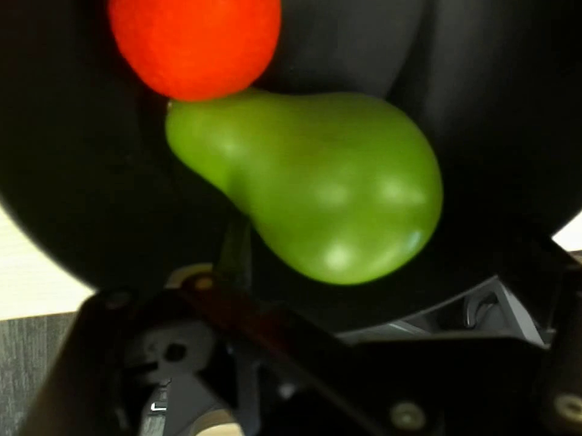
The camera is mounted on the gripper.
What's the z-distance of the point at (40, 212) from the camera?
~0.114 metres
Can you tell if the point at (114, 241) is closer to the camera than the point at (242, 315)?
nope
How far are the point at (230, 174) and the point at (40, 212) from each other?
~0.055 metres
Camera-to-point at (351, 182) range?
~0.128 metres
Report the depth value at the point at (230, 174).
~0.146 metres
Straight-line distance, the point at (114, 241) to the point at (115, 69)?
~0.052 metres
